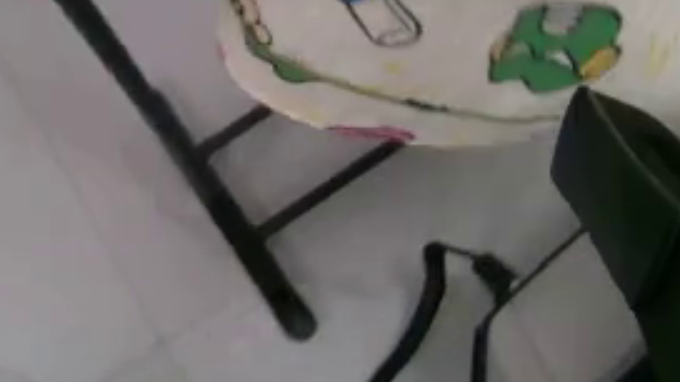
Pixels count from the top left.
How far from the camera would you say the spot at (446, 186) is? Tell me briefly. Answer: From the viewpoint of this photo, the spot at (446, 186) is 41.9 in away.
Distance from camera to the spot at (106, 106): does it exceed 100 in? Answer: No.
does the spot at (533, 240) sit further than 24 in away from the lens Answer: Yes.
